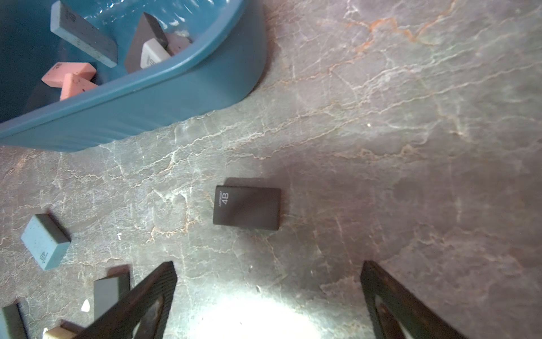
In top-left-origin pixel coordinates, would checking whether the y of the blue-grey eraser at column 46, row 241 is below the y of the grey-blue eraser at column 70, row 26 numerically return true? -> no
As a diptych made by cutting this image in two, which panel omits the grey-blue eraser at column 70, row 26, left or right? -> right
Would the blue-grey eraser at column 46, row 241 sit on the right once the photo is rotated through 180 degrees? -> yes
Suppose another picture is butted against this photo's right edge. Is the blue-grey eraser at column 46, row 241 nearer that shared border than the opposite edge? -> no
